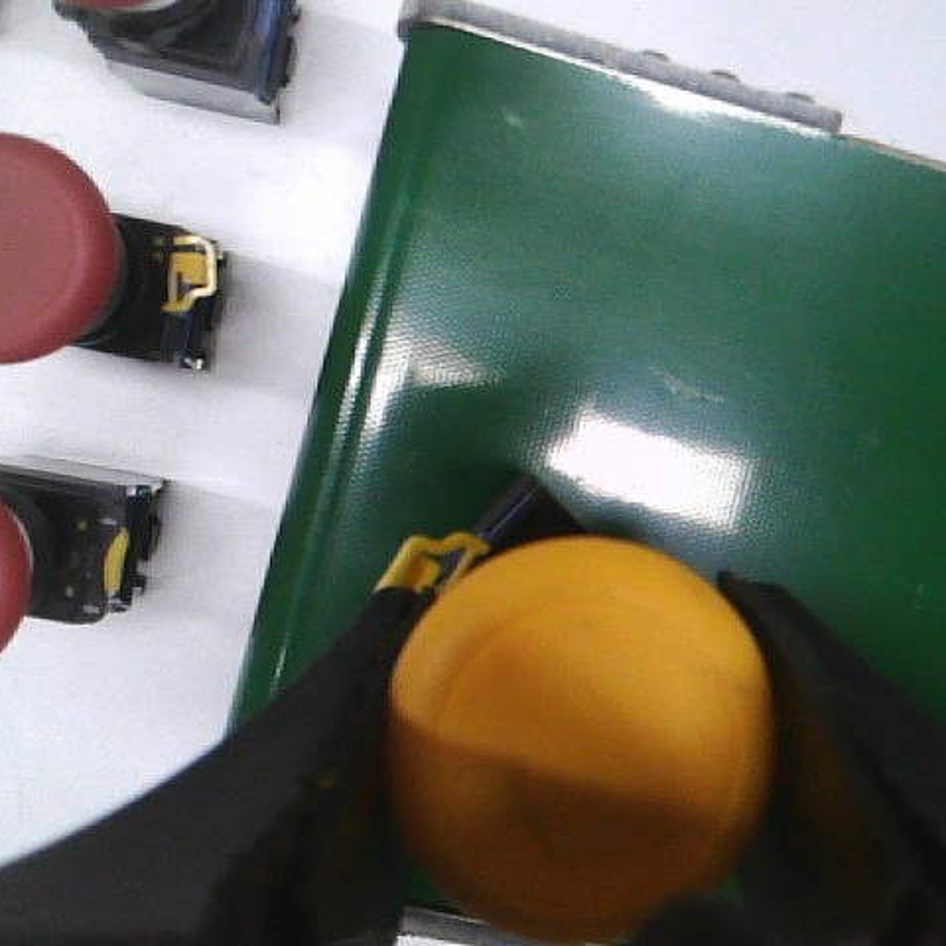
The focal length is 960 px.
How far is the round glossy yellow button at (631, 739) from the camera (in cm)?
9.8
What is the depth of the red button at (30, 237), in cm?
15.3
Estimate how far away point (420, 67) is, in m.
0.170
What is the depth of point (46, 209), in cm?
15.8
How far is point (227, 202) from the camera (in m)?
0.232
